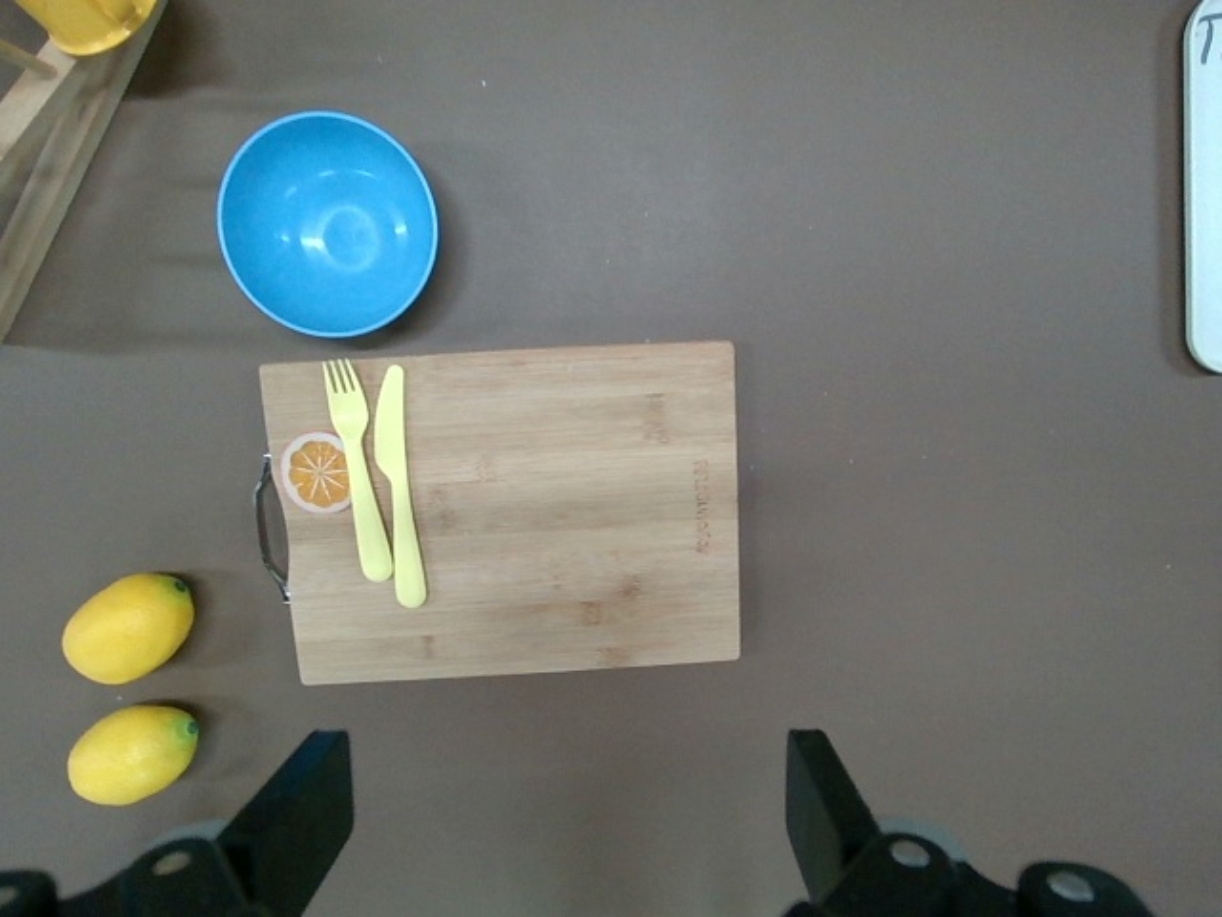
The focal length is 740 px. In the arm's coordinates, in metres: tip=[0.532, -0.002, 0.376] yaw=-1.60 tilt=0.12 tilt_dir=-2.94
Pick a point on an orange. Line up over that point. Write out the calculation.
Orange: pixel (312, 463)
Going straight down, the gripper lands at: (587, 449)
Offset right in the image ≈ -0.193 m
Offset up in the image ≈ -0.004 m
Image right, in the arm's axes = (cos(yaw), sin(yaw)) = (cos(-1.60), sin(-1.60)) = (-0.029, -1.000)
Image up, in the arm's axes = (-sin(yaw), cos(yaw)) = (1.000, -0.029)
Move = offset right · image right + offset up · image up = -0.193 · (-0.029, -1.000) + (-0.004) · (1.000, -0.029) = (0.002, 0.193) m
New position = tip + move = (0.532, -0.002) + (0.002, 0.193) = (0.534, 0.191) m
Length of the move = √(0.002² + 0.193²) = 0.193 m
Lined up already (within 0.02 m)? 0.193 ≥ 0.02, so no
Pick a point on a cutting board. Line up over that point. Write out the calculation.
Cutting board: pixel (575, 469)
Going straight down, the gripper lands at: (587, 449)
Offset right in the image ≈ -0.009 m
Offset up in the image ≈ -0.014 m
Image right, in the arm's axes = (cos(yaw), sin(yaw)) = (cos(-1.60), sin(-1.60)) = (-0.029, -1.000)
Image up, in the arm's axes = (-sin(yaw), cos(yaw)) = (1.000, -0.029)
Move = offset right · image right + offset up · image up = -0.009 · (-0.029, -1.000) + (-0.014) · (1.000, -0.029) = (-0.014, 0.009) m
New position = tip + move = (0.532, -0.002) + (-0.014, 0.009) = (0.518, 0.007) m
Length of the move = √((-0.014)² + 0.009²) = 0.017 m
Lined up already (within 0.02 m)? 0.017 < 0.02, so yes
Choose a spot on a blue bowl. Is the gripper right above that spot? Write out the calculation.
Blue bowl: pixel (325, 205)
Going straight down, the gripper lands at: (587, 449)
Offset right in the image ≈ -0.169 m
Offset up in the image ≈ 0.169 m
Image right, in the arm's axes = (cos(yaw), sin(yaw)) = (cos(-1.60), sin(-1.60)) = (-0.029, -1.000)
Image up, in the arm's axes = (-sin(yaw), cos(yaw)) = (1.000, -0.029)
Move = offset right · image right + offset up · image up = -0.169 · (-0.029, -1.000) + 0.169 · (1.000, -0.029) = (0.174, 0.164) m
New position = tip + move = (0.532, -0.002) + (0.174, 0.164) = (0.706, 0.162) m
Length of the move = √(0.174² + 0.164²) = 0.239 m
Lined up (within 0.02 m)? 0.239 ≥ 0.02, so no
